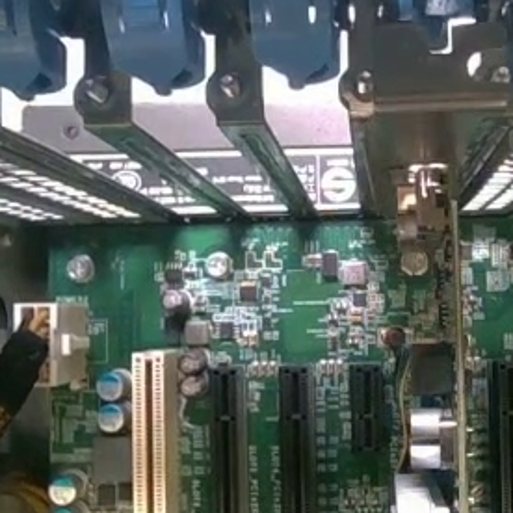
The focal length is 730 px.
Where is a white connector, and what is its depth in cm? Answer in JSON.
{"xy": [64, 368], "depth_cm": 20.1}
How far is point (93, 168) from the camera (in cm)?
14.8
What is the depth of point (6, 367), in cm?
16.3
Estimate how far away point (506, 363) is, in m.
0.214
